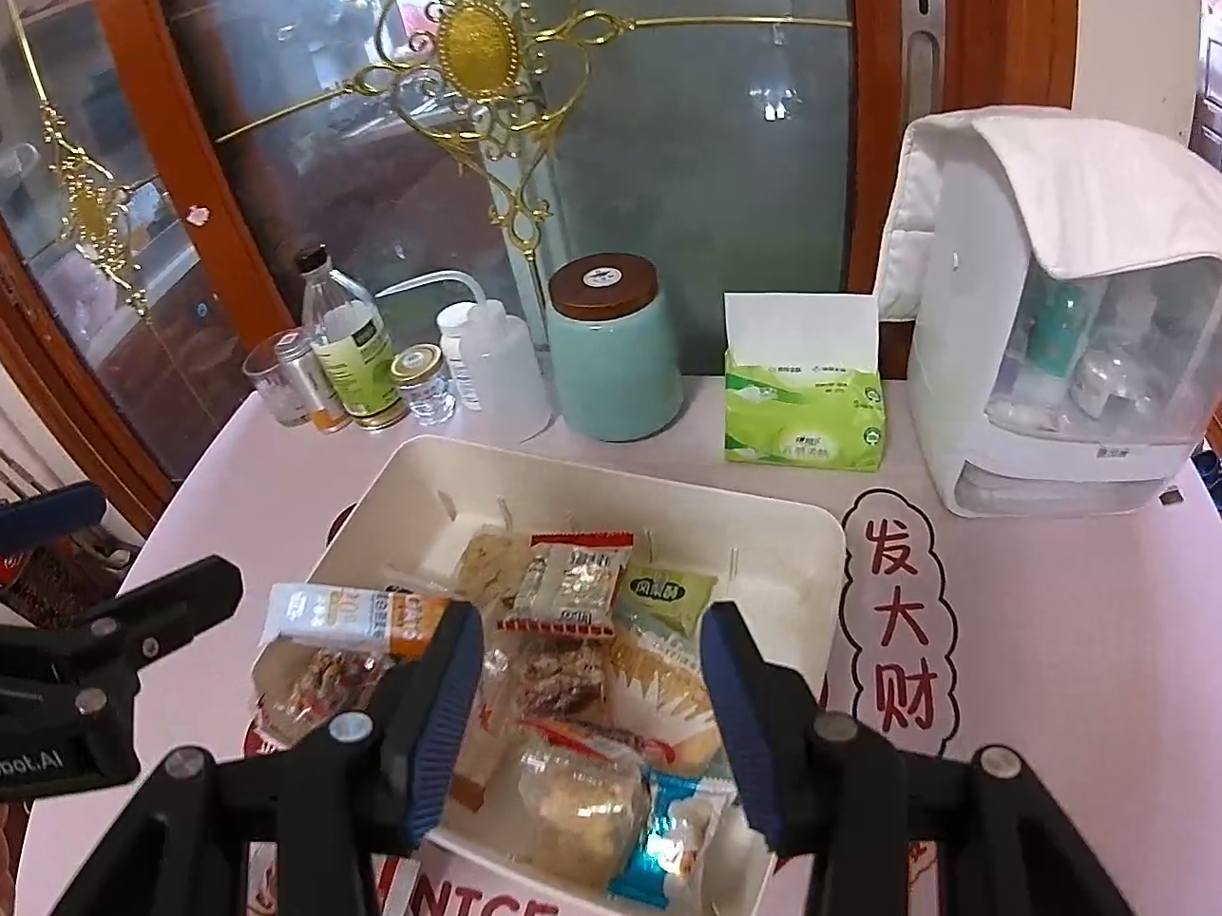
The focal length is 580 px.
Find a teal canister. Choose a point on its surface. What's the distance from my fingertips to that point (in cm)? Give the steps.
Where the fingertips would meet: at (595, 623), depth ≈ 12.9 cm
Teal canister: at (612, 339), depth ≈ 42.6 cm
Ahead = object depth - fingertip depth = 42.6 - 12.9 = 29.7 cm
Right of the fingertips ≈ 1.5 cm
Down from the fingertips ≈ -12.9 cm
Total distance = √(ahead² + right² + down²) = √(29.7² + 1.5² + (-12.9)²) = 32.4 cm
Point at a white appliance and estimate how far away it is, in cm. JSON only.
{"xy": [1071, 391], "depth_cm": 29.4}
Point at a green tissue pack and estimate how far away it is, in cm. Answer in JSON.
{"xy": [802, 361], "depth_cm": 42.5}
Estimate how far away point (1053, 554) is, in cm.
34.5
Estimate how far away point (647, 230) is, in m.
0.48
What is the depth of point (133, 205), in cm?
52.9
